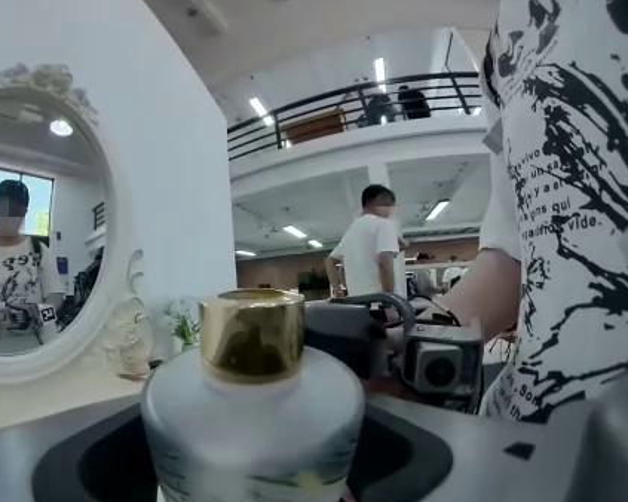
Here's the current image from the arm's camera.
Operator: How far from the camera would you say the small bottle at (251, 425) is? In metres, please. Answer in JSON.
Robot: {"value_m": 0.06}
Operator: Which is the more distant of point (79, 177) and point (413, 98)? Answer in JSON.
Robot: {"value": "point (413, 98)"}
Operator: what depth is point (282, 171) at
In metres, please. Answer in JSON.
Robot: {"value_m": 3.05}
Operator: If I'm looking through this camera, how far away is point (254, 175)? In metres, please. Answer in JSON.
Robot: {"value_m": 3.15}
